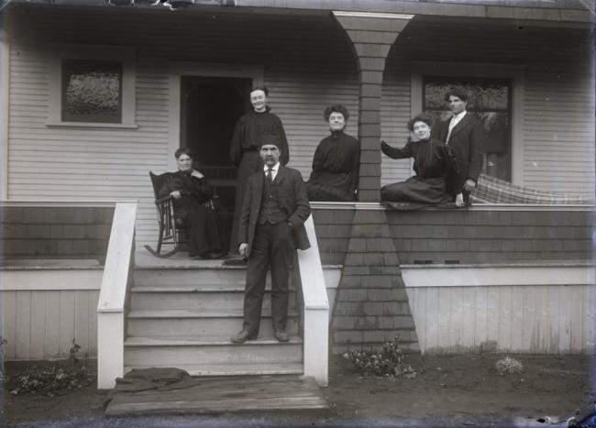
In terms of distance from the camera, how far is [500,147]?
9.87 m

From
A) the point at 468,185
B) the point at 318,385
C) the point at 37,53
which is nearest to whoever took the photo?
the point at 318,385

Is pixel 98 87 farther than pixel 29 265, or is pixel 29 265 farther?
pixel 98 87

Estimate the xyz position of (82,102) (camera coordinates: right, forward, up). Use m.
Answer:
(-3.05, 9.09, 1.59)

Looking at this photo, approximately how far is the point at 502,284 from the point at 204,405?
4.21 m

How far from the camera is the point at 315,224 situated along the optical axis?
739 cm

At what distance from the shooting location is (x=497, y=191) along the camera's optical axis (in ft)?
28.6

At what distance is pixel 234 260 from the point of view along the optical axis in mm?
7094

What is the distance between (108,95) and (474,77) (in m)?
5.44

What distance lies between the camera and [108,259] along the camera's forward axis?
6.23 m

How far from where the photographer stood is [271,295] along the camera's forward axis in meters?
6.35

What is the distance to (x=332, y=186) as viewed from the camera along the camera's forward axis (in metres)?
7.73

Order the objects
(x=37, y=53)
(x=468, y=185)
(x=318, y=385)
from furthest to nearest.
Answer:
(x=37, y=53) → (x=468, y=185) → (x=318, y=385)

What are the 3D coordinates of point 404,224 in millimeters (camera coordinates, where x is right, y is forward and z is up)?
(1263, 7578, -119)

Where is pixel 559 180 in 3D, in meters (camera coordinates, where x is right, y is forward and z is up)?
(4.04, 9.90, 0.52)

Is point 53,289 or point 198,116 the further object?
point 198,116

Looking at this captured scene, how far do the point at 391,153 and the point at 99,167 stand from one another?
4.15 metres

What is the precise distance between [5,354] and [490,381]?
5.08 meters

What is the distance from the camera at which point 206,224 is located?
759 cm

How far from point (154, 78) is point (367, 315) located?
4612mm

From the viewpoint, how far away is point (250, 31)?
922cm

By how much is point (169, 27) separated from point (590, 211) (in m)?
6.16
